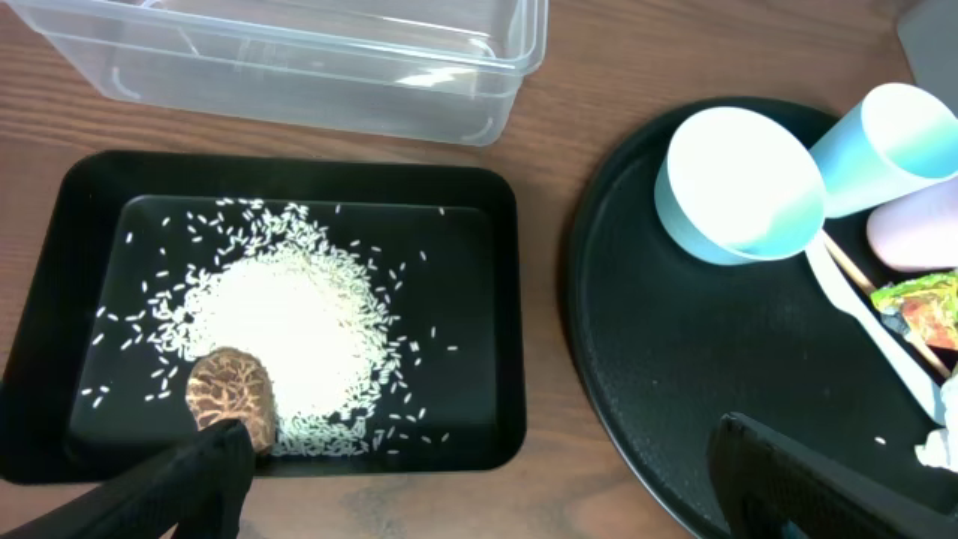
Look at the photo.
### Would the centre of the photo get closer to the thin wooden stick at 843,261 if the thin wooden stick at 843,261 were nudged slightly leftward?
yes

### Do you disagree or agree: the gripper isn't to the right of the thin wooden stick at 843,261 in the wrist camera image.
agree

